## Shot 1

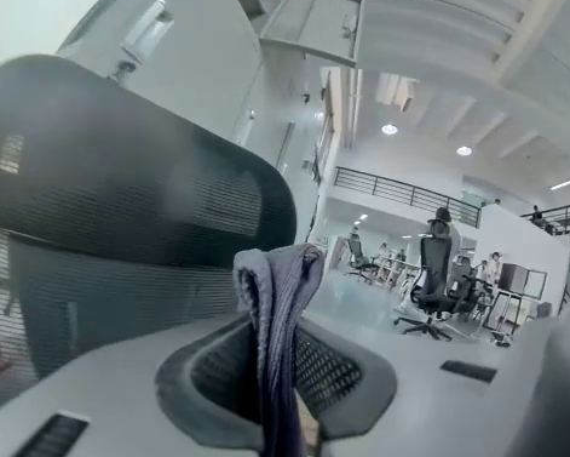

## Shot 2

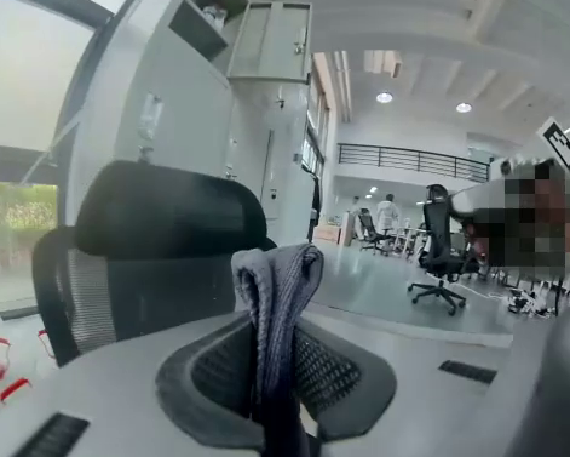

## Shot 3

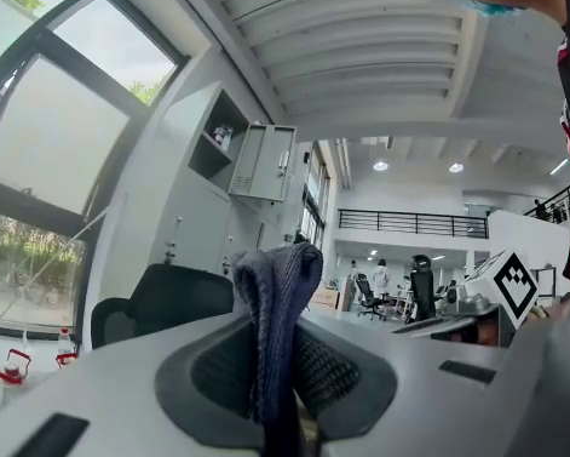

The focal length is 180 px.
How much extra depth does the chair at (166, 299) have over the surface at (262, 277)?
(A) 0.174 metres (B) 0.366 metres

B

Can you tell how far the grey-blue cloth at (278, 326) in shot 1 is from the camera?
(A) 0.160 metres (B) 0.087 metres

B

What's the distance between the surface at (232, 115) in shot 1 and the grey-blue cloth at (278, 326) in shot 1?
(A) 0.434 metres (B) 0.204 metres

A

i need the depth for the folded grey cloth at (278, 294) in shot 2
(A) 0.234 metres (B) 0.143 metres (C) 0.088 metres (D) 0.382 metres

C

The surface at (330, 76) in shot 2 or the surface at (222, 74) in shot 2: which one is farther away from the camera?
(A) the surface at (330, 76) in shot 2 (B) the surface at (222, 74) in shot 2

A

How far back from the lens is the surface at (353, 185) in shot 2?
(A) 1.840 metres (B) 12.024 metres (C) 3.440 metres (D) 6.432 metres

D

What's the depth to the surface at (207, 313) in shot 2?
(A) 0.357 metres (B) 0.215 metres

A

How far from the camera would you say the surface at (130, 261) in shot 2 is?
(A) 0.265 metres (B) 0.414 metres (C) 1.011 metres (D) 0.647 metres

A

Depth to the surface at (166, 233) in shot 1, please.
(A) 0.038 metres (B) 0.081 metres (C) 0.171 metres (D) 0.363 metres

C

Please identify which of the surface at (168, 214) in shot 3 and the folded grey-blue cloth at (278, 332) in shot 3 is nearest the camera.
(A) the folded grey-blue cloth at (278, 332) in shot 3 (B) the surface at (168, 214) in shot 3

A

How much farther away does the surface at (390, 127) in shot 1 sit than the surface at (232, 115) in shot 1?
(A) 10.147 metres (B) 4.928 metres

B

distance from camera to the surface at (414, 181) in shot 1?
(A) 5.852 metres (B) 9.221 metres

A

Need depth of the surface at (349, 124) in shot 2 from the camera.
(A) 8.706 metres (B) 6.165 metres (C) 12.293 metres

B

